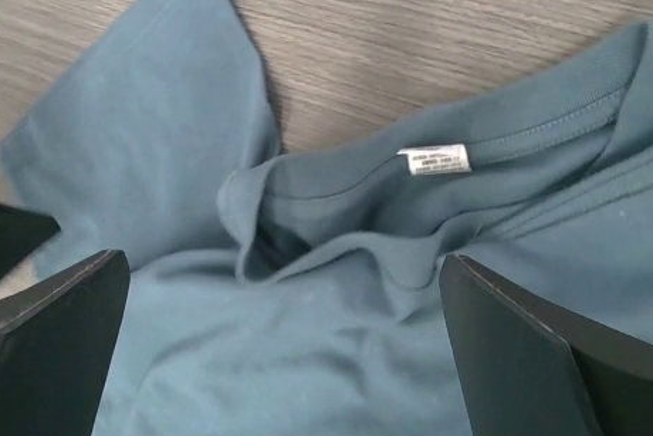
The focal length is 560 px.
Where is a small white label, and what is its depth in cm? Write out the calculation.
Pixel: (432, 158)
Opposite edges: (408, 161), (468, 158)
Size in pixels = √((468 − 408)² + (161 − 158)²) = 60 px
Actual size ≈ 2.6 cm
Depth = focal length × actual size ÷ size in pixels = 560 × 2.6 ÷ 60 = 24.3 cm
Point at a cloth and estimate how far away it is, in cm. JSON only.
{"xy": [283, 395], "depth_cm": 30.2}
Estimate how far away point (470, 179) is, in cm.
25.0
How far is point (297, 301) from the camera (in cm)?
25.3
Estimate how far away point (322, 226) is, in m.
0.25
